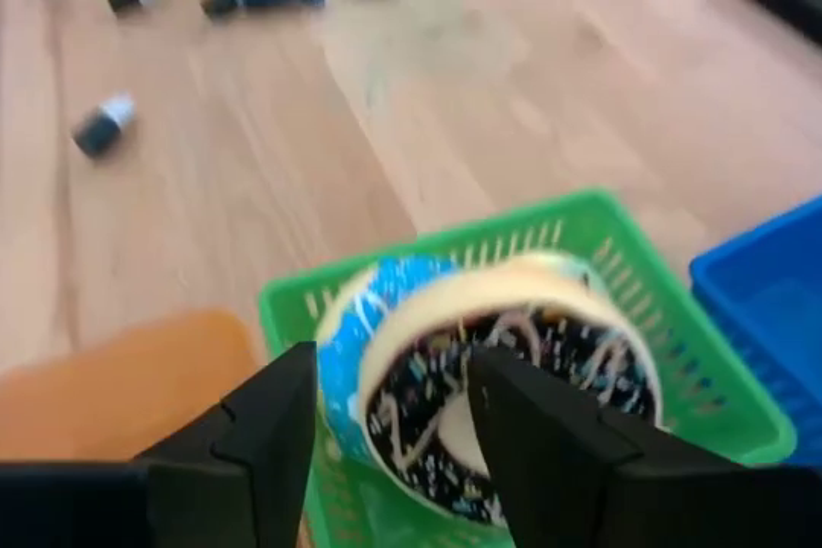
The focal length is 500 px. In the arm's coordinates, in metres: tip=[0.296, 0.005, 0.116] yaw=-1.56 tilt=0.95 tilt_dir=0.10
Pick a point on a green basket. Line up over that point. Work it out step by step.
Green basket: pixel (725, 416)
Where the gripper would land: (396, 408)
Error right in the picture: about 0.112 m
Error up in the picture: about 0.009 m
Picture right, in the arm's axes = (cos(yaw), sin(yaw)) = (cos(-1.56), sin(-1.56)) = (0.011, -1.000)
Picture up, in the arm's axes = (-sin(yaw), cos(yaw)) = (1.000, 0.011)
Move = error right * picture right + error up * picture up = 0.112 * (0.011, -1.000) + 0.009 * (1.000, 0.011) = (0.010, -0.112) m
Target = tip + move = (0.296, 0.005) + (0.010, -0.112) = (0.306, -0.107) m
Length of the move = sqrt(0.010^2 + (-0.112)^2) = 0.112 m
Lined up already (within 0.02 m)? 0.112 >= 0.02, so no
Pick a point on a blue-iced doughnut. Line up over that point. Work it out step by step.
Blue-iced doughnut: pixel (379, 288)
Where the gripper would land: (396, 408)
Error right in the picture: about -0.003 m
Error up in the picture: about 0.049 m
Picture right, in the arm's axes = (cos(yaw), sin(yaw)) = (cos(-1.56), sin(-1.56)) = (0.011, -1.000)
Picture up, in the arm's axes = (-sin(yaw), cos(yaw)) = (1.000, 0.011)
Move = error right * picture right + error up * picture up = -0.003 * (0.011, -1.000) + 0.049 * (1.000, 0.011) = (0.049, 0.004) m
Target = tip + move = (0.296, 0.005) + (0.049, 0.004) = (0.345, 0.009) m
Length of the move = sqrt(0.049^2 + 0.004^2) = 0.049 m
Lined up already (within 0.02 m)? 0.049 >= 0.02, so no
